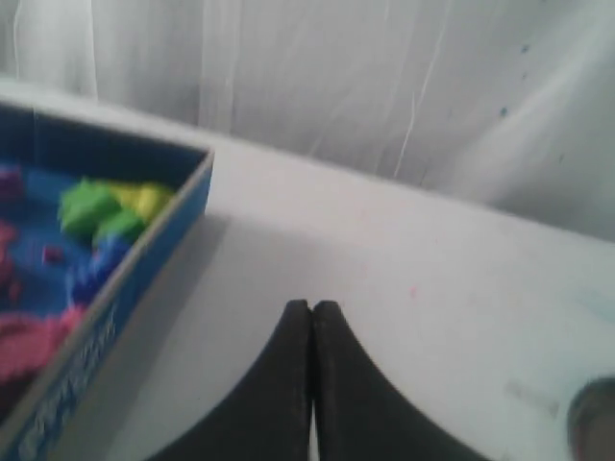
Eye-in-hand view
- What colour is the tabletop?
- The tabletop is white.
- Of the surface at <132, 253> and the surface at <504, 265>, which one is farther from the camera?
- The surface at <504, 265>
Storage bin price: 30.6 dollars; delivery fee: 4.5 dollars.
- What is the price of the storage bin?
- 30.6 dollars
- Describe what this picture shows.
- A blurry view of a white table with an open blue bin of colourful items on the left, a dark gripper at the bottom, and a pale curtain-like backdrop behind.
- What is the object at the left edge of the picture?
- It is an open box with small colourful items inside.
